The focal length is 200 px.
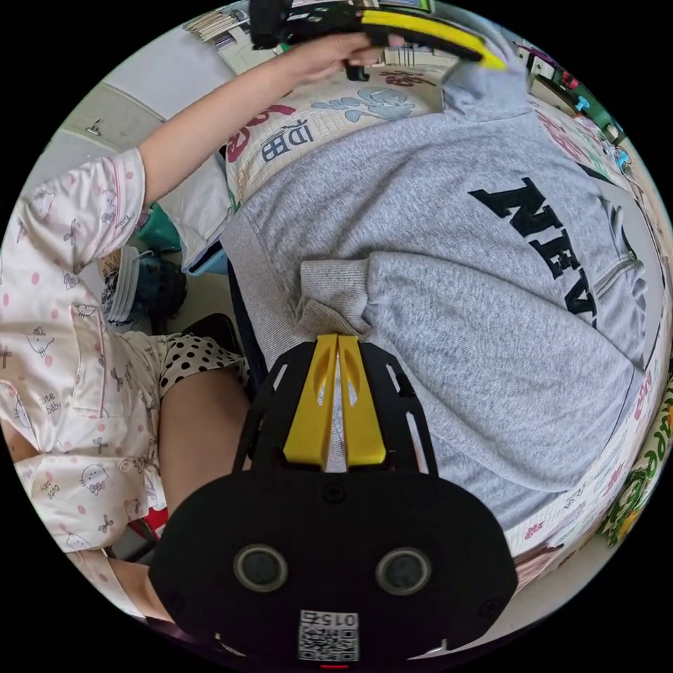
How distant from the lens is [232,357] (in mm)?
713

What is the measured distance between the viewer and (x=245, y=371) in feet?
2.406

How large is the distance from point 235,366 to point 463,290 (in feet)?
2.490

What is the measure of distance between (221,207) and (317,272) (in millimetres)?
602

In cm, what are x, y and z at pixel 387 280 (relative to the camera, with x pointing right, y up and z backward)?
(7.4, 8.6, -25.2)

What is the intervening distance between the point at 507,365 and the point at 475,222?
227 mm

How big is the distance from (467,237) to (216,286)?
52.07 inches

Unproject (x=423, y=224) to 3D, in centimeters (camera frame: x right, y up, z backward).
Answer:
(13.8, 18.3, -25.2)

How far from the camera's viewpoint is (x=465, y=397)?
0.247m

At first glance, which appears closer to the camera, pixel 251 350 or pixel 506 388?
pixel 506 388

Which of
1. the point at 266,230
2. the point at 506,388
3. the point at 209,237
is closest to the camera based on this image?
the point at 506,388

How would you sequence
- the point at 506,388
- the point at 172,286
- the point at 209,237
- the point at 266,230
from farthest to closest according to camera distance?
the point at 172,286, the point at 209,237, the point at 266,230, the point at 506,388

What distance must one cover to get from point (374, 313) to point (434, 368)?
0.378ft

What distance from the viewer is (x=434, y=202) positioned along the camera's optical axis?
24.5 cm

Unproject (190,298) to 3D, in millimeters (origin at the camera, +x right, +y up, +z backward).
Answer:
(-1003, 324, -1168)

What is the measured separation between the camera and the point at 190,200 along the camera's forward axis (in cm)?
56.5

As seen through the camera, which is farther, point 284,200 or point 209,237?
point 209,237

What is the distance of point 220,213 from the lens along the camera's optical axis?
55.1cm

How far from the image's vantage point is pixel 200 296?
1.152 m

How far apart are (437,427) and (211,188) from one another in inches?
38.19

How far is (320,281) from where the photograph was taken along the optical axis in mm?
264

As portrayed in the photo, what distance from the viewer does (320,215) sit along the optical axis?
0.287 metres
